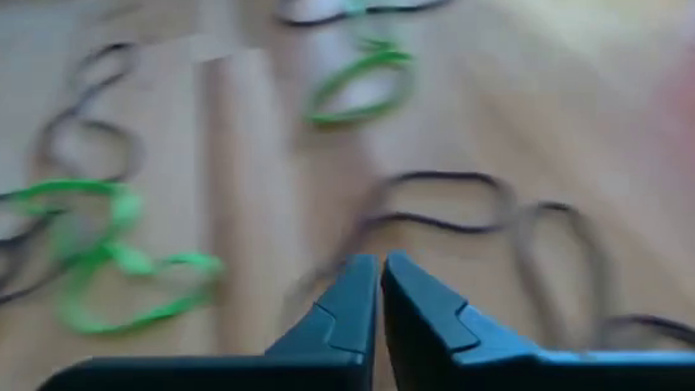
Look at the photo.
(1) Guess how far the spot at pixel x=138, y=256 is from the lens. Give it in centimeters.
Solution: 18.5 cm from the camera.
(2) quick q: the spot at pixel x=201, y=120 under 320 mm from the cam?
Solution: Yes.
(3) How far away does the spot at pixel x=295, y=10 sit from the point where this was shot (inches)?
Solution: Looks like 11.9 in.
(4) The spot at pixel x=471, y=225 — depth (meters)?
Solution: About 0.176 m.
